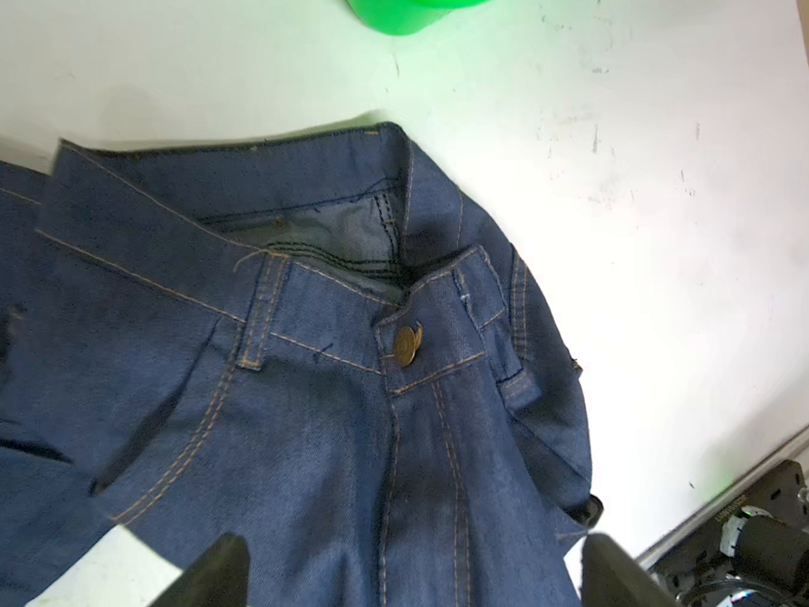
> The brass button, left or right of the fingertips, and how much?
left by 0.1 inches
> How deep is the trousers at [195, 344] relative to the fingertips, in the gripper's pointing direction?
4.6 inches
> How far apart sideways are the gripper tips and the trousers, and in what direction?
left by 4.3 inches
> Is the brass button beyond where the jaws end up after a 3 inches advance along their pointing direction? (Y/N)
Y
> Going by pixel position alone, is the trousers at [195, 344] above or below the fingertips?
above
